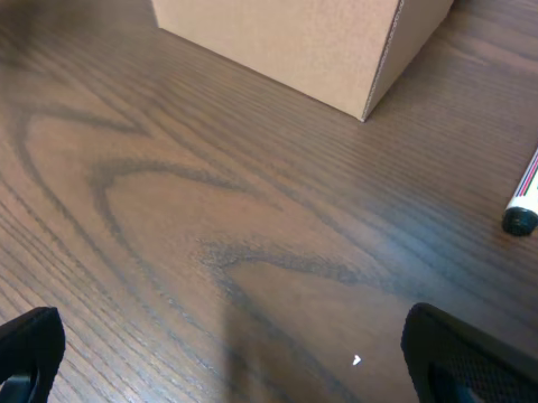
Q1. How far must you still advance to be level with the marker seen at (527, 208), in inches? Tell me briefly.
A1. I'd say 3.6 inches.

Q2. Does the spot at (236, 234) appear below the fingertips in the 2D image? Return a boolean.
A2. False.

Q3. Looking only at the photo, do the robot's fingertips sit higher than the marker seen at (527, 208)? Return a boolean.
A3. False.

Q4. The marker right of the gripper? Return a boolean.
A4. True

